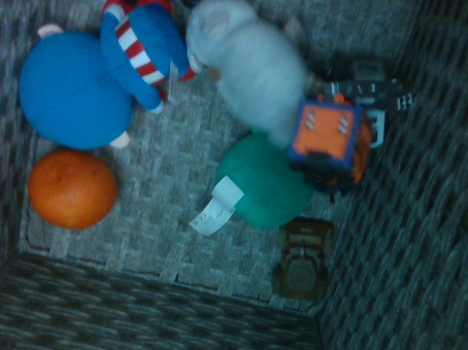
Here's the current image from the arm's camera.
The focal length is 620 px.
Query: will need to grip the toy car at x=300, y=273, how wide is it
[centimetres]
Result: 4.2
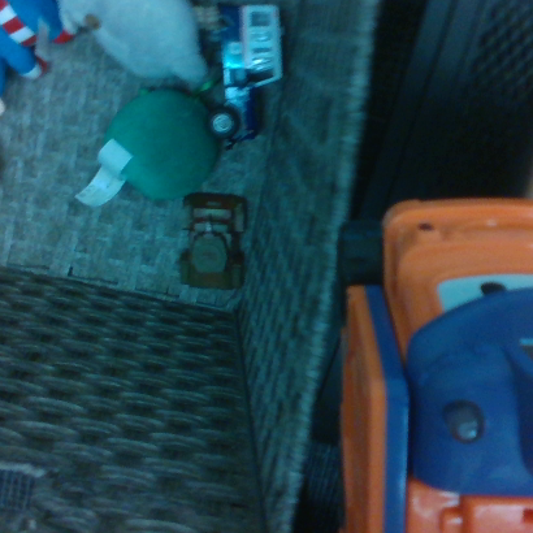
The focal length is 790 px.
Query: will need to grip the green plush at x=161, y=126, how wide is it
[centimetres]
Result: 6.7
